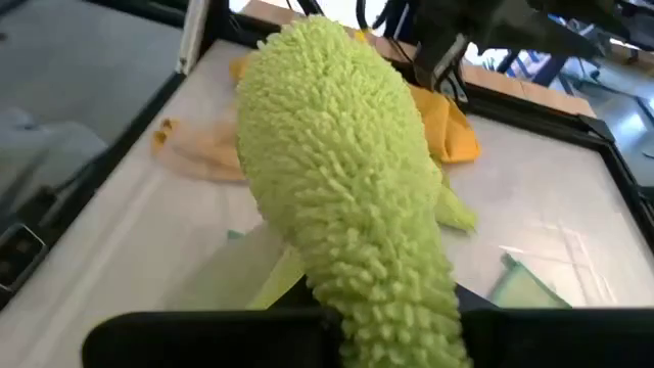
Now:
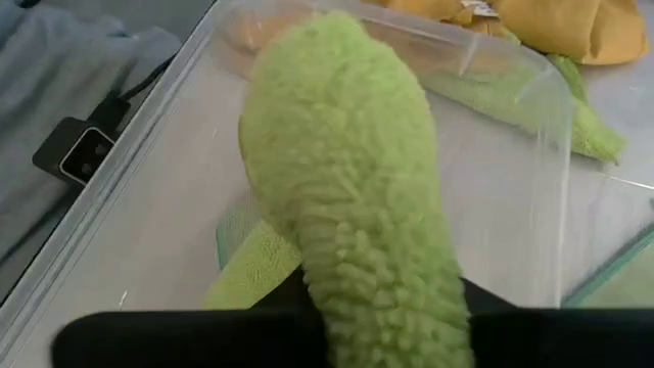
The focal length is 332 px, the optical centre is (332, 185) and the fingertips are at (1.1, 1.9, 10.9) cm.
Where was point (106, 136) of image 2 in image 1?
[31, 231]
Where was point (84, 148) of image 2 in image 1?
[10, 245]
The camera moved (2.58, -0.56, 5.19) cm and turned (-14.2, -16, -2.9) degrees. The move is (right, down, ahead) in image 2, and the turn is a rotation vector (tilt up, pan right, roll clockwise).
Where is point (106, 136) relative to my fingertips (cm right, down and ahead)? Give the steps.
Match in image 1: (31, 231)
Lens distortion: small
Without the rotation = (31, 231) rotated by (14.2, 16, 2.9) degrees = (169, 136)
Disparity in x = 169 - 106 = 63 px
Pixels from centre = 169 - 332 = -163 px
Depth = (focal length × move right - pixels from centre × move ahead) / disparity = (332 × 2.58 - (-163) × 5.19) / 63 = (856.56 - (-845.97)) / 63 = 1702.53 / 63 = 27.0 cm
Right of the camera ≈ -18.6 cm
Down from the camera ≈ -4.0 cm
From the fingertips = (right, down, depth) - fingertips = (-18.6, -4.0, 27.0) - (1.1, 1.9, 10.9) = (-19.7, -5.9, 16.1) cm
Between the fingers? no
